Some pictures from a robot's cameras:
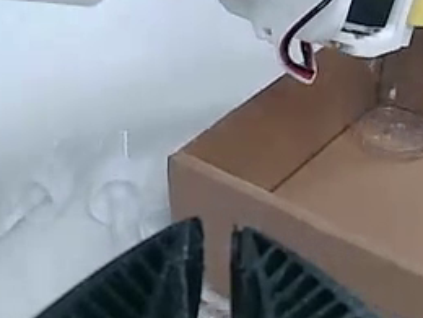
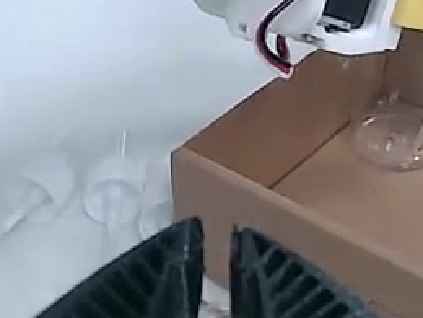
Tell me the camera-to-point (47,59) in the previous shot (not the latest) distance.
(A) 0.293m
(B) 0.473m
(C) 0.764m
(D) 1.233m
B
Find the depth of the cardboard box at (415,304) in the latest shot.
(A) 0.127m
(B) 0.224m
B
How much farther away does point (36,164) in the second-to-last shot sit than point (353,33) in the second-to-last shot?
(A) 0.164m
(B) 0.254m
A
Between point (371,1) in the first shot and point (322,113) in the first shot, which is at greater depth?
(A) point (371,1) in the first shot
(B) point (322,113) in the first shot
B
